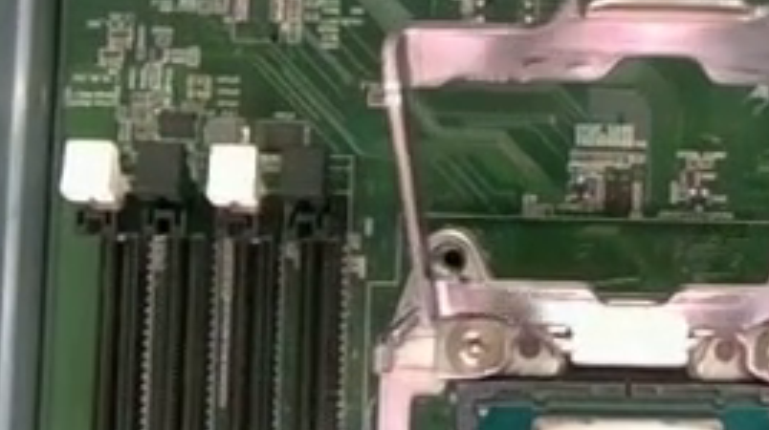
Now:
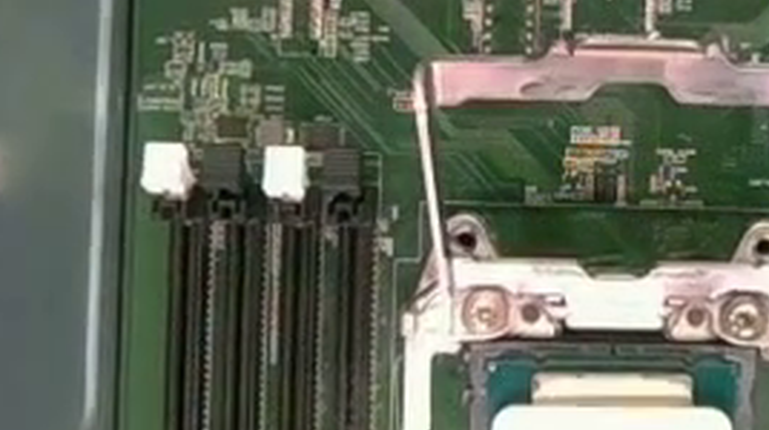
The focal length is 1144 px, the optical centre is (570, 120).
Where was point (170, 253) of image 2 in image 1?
[100, 276]
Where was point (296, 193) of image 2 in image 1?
[248, 201]
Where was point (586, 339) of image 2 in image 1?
[596, 378]
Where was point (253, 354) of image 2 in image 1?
[198, 395]
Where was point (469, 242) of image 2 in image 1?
[456, 261]
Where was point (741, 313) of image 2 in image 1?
out of view
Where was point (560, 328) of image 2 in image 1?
[565, 364]
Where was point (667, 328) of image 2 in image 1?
[692, 364]
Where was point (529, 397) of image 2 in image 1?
out of view
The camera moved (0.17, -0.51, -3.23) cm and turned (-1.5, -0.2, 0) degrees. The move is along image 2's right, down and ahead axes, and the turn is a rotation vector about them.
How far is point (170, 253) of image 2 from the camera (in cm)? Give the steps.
Same point in image 1: (100, 276)
Lens distortion: small
With the camera's turn undone = (100, 276) rotated by (1.5, 0.2, 0) degrees = (106, 245)
Disparity in x = 106 - 170 = -64 px
Pixels from centre = 106 - 570 = -464 px
Depth = (focal length * move right - pixels from centre * move ahead) / disparity = (1144 * 0.17 - (-464) * (-3.23)) / (-64) = (194.48 - 1498.72) / (-64) = -1304.24 / (-64) = 20.4 cm
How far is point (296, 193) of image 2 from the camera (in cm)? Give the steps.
Same point in image 1: (248, 201)
Lens distortion: small
With the camera's turn undone = (248, 201) rotated by (1.5, 0.2, 0) degrees = (253, 171)
Disparity in x = 253 - 296 = -43 px
Pixels from centre = 253 - 570 = -317 px
Depth = (focal length * move right - pixels from centre * move ahead) / disparity = (1144 * 0.17 - (-317) * (-3.23)) / (-43) = (194.48 - 1023.91) / (-43) = -829.43 / (-43) = 19.3 cm
